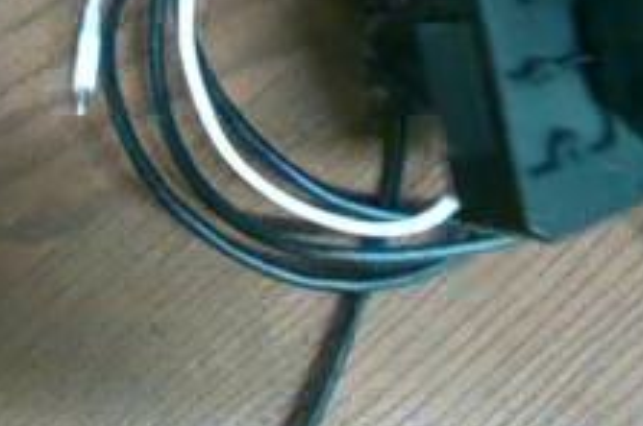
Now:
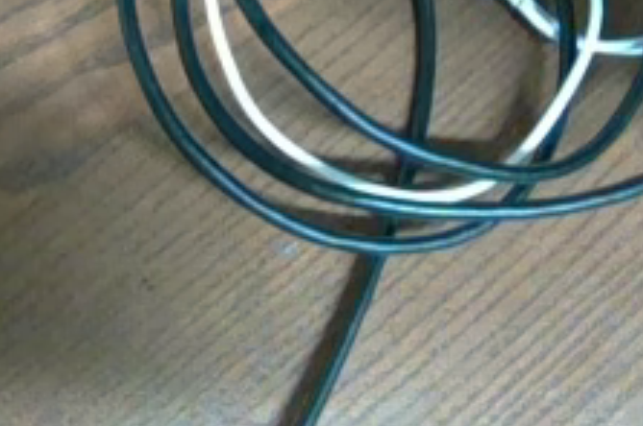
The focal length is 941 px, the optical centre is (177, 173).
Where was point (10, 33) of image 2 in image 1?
[26, 94]
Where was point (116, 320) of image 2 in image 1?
[128, 365]
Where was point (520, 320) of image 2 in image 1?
[512, 363]
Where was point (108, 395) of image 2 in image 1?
out of view
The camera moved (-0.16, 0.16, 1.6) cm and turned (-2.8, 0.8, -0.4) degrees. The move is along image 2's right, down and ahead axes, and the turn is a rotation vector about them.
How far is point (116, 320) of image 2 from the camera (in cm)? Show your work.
Match in image 1: (128, 365)
Lens distortion: small
With the camera's turn undone = (128, 365) rotated by (2.8, -0.8, 0.4) degrees = (114, 317)
Parallax in y = 317 − 320 = -3 px, too small to triangulate
Depth by eye ≈ 23.9 cm
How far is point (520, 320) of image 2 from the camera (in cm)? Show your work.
Match in image 1: (512, 363)
Lens distortion: small
With the camera's turn undone = (512, 363) rotated by (2.8, -0.8, 0.4) degrees = (493, 317)
Parallax in x = 493 − 520 = -27 px
Pixels from centre = 493 − 177 = 316 px
Depth = (focal length × move right − pixels from centre × move ahead) / parallax = (941 × (-0.16) − 316 × 1.6) / (-27) = (-150.56 − 505.6) / (-27) = -656.16 / (-27) = 24.3 cm
